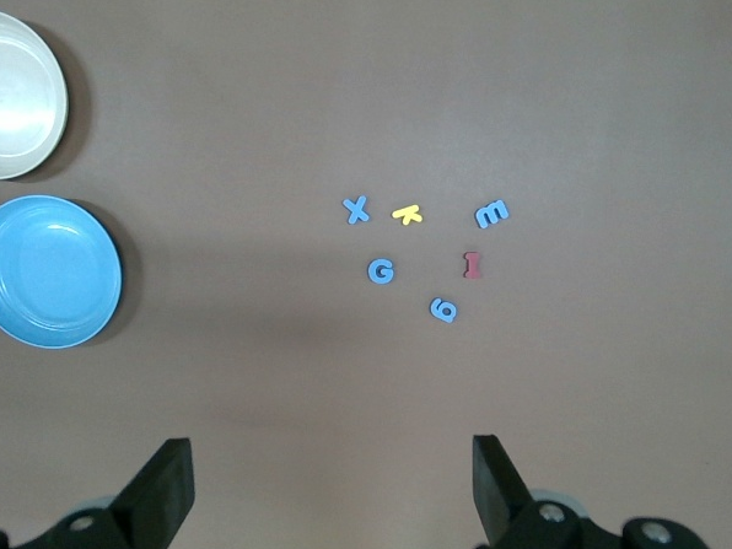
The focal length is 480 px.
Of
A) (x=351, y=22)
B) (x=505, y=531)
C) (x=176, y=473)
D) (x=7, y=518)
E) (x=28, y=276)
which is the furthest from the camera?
(x=7, y=518)

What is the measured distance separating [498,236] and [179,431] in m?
0.50

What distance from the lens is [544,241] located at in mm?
590

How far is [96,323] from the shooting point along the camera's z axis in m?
0.61

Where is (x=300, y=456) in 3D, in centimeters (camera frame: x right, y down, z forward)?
(-9.0, 24.8, 65.0)

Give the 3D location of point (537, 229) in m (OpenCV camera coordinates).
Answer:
(0.212, -0.056, 0.588)

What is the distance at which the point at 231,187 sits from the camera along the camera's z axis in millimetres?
599

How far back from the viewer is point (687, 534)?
9.5 cm

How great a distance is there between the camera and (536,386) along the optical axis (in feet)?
2.03

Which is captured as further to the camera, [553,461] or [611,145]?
[553,461]

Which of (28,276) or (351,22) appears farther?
(28,276)

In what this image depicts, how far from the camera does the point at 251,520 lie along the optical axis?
66.8 centimetres

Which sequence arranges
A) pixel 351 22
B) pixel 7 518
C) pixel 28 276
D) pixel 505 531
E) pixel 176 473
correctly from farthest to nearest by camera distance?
pixel 7 518 > pixel 28 276 > pixel 351 22 > pixel 176 473 > pixel 505 531

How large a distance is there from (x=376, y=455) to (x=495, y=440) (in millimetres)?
542

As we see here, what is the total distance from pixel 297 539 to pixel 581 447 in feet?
1.35

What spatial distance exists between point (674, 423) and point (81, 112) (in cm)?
86.1

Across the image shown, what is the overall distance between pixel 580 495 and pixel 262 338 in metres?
0.48

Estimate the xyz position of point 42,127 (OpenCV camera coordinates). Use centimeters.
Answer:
(-41.1, -18.7, 59.4)

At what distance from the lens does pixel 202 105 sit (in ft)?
1.92

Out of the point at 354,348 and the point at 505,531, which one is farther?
the point at 354,348

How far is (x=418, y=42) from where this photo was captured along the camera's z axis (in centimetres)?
56.2

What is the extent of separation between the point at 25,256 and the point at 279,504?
1.566 ft

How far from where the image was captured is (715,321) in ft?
1.95
